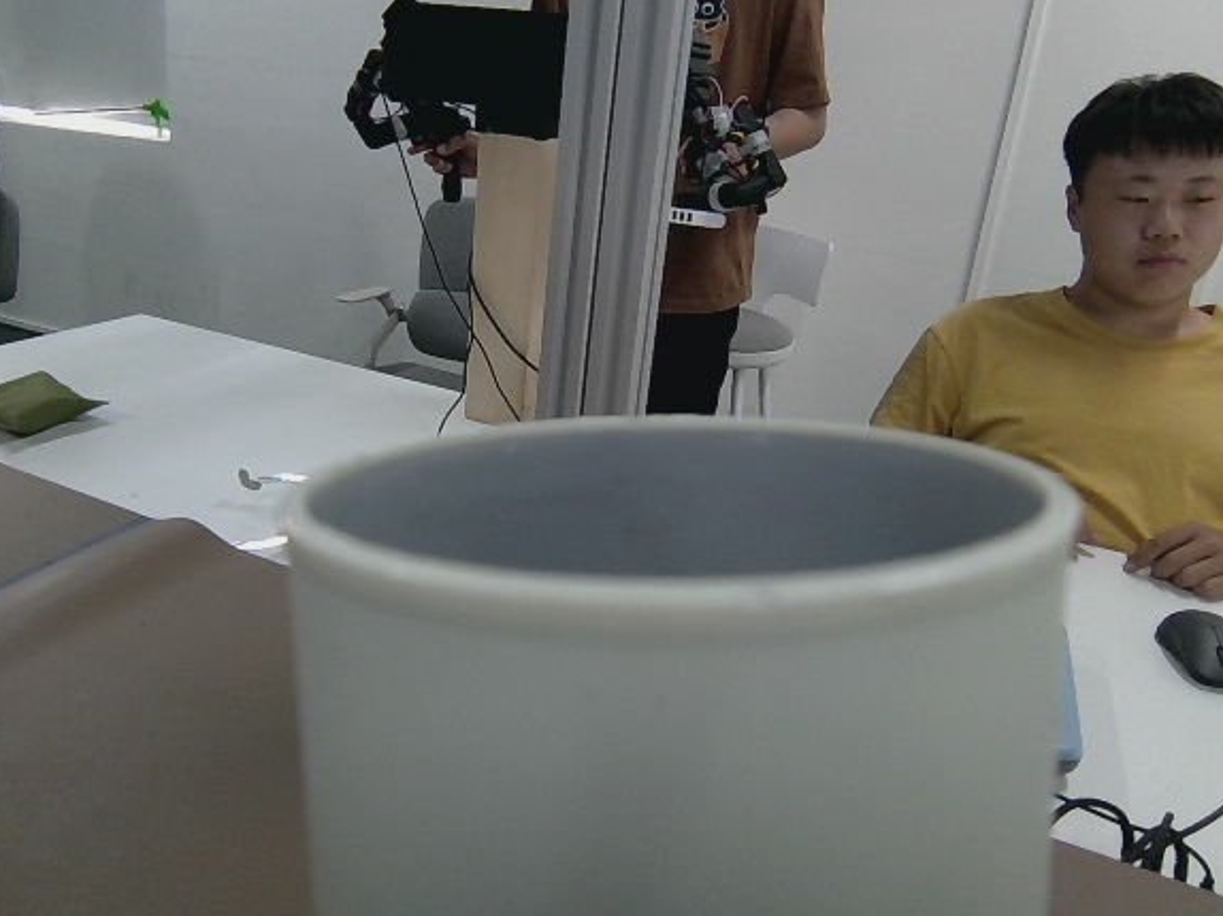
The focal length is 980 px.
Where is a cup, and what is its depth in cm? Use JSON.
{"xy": [633, 665], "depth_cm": 10.0}
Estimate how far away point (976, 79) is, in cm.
218.2
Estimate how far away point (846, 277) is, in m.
2.428
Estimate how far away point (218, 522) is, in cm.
104.5
